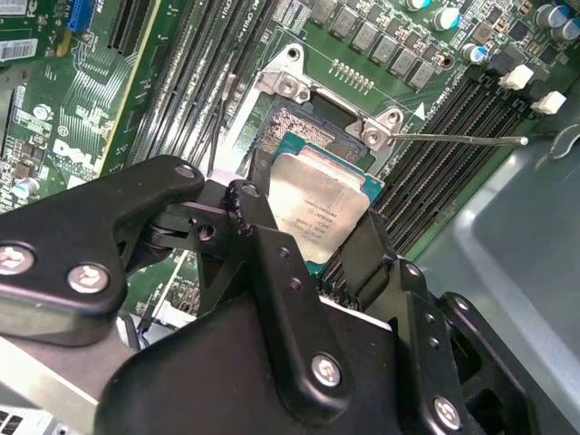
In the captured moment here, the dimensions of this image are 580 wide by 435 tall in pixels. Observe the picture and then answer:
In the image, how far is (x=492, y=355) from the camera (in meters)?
0.096

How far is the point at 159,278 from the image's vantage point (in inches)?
8.87

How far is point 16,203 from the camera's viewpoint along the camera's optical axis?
0.657ft

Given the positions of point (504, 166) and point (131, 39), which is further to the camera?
point (504, 166)

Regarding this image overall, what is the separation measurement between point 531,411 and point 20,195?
231mm

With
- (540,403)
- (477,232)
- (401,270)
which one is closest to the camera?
(540,403)

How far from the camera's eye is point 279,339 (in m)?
0.065

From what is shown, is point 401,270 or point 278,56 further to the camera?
point 278,56

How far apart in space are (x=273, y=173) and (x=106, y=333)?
0.088 metres

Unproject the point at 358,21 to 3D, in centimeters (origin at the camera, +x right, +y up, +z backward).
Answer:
(3.0, 8.4, -15.4)

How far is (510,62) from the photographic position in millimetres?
147

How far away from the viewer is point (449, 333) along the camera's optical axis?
10.8cm

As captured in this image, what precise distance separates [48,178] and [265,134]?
121mm

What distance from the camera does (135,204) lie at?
3.22 inches

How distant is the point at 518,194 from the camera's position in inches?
6.83

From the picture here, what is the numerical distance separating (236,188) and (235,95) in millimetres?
79

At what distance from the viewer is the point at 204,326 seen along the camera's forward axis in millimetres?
66

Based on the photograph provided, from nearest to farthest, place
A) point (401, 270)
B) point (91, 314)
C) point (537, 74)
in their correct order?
point (91, 314)
point (401, 270)
point (537, 74)

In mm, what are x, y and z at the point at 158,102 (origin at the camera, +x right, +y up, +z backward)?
(-62, 54, -170)

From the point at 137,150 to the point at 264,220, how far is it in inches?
4.48

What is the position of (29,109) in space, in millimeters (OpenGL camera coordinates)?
(-128, 53, -175)

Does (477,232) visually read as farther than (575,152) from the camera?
Yes
